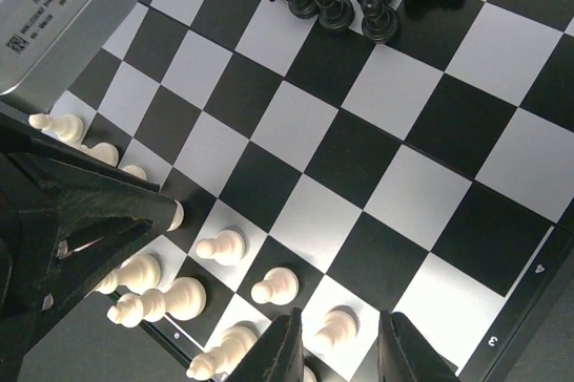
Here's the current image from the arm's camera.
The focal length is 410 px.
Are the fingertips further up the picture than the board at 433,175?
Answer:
No.
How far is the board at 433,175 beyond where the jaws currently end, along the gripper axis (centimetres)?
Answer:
7.8 cm.
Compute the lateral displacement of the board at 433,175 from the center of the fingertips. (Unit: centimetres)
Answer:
Right by 3.7 cm.
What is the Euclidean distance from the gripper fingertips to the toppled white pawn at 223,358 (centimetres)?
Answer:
8.7 cm.
